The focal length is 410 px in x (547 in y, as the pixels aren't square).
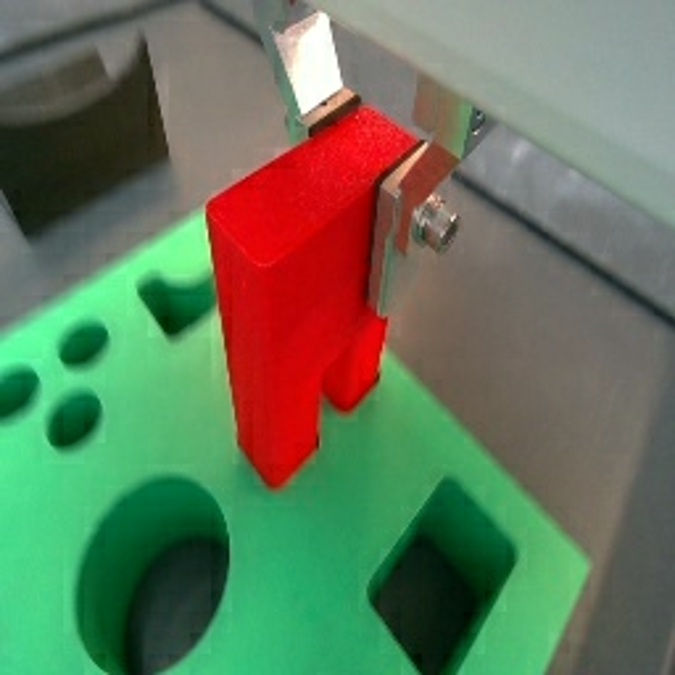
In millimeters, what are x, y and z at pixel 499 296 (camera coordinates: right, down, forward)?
(121, -23, 292)

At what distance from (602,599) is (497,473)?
0.274ft

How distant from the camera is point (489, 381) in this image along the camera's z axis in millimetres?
256

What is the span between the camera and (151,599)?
0.184m

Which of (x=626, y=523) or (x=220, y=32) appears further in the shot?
(x=220, y=32)

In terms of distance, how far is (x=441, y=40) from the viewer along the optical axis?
2.78 inches

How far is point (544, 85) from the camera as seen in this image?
0.206ft

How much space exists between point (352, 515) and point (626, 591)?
146mm

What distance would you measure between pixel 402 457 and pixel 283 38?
12.4 centimetres

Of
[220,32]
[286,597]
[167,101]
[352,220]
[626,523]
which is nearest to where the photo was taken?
[352,220]

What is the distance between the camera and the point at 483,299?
0.950 feet

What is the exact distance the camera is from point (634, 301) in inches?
11.70

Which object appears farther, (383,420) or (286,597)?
(383,420)

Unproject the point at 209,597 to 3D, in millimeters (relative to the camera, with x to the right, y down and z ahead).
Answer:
(-54, 87, 185)

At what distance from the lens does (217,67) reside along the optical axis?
44.0 centimetres

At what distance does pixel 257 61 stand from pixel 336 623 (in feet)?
1.445

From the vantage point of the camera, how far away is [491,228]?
33.0 centimetres

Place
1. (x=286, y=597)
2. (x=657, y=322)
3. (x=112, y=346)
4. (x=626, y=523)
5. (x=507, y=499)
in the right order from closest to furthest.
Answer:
(x=286, y=597), (x=507, y=499), (x=112, y=346), (x=626, y=523), (x=657, y=322)

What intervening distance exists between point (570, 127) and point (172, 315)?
0.208 m

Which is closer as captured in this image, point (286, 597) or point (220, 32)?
point (286, 597)

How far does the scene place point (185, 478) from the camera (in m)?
0.163

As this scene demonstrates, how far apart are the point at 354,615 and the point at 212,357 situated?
0.104 meters

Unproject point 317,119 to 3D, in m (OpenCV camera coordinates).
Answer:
(-0.004, -0.051, 0.126)
